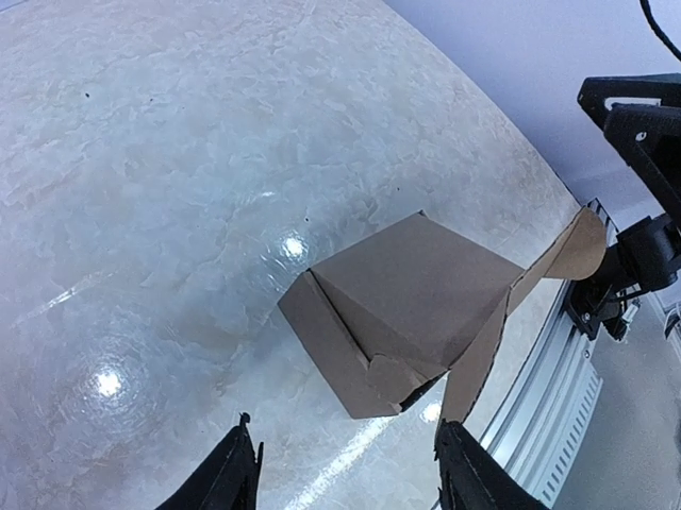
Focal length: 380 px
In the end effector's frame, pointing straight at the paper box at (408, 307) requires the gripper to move down.
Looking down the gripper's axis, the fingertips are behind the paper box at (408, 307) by 10 cm.
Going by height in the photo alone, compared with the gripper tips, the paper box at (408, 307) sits higher.
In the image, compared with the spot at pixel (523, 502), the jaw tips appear higher.
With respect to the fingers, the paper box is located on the right.
